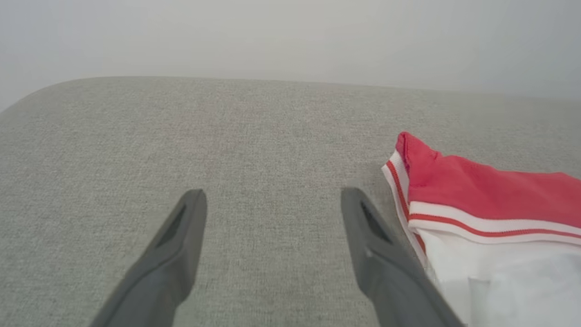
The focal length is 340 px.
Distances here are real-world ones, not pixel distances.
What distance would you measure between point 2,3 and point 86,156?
46.8cm

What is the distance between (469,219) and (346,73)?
0.455m

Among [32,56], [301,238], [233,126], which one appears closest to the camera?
[301,238]

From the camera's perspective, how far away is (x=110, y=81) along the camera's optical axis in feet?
1.335

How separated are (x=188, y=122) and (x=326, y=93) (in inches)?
6.28

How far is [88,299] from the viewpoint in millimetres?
180

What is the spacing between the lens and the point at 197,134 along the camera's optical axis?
0.302 metres

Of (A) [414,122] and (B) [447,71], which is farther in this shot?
(B) [447,71]

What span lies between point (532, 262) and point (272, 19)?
0.495 metres

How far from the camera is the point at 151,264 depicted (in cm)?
7.5

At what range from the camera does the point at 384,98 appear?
14.88 inches

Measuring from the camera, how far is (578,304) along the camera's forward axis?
0.157 meters

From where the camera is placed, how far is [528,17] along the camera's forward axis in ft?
1.817

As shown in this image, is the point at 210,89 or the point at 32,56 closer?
the point at 210,89

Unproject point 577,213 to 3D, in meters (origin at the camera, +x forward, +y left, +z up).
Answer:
(0.200, -0.169, -0.029)

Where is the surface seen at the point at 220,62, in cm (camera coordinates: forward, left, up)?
(58.9, 12.5, 18.3)

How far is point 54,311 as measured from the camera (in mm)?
175

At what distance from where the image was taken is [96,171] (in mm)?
262

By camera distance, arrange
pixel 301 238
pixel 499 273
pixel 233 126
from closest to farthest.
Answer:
pixel 499 273, pixel 301 238, pixel 233 126

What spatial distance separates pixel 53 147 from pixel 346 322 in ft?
0.917

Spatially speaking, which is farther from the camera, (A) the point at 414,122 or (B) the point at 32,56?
(B) the point at 32,56

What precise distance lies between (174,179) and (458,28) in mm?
543

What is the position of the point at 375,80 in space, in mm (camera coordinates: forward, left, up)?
(618, -158, 154)
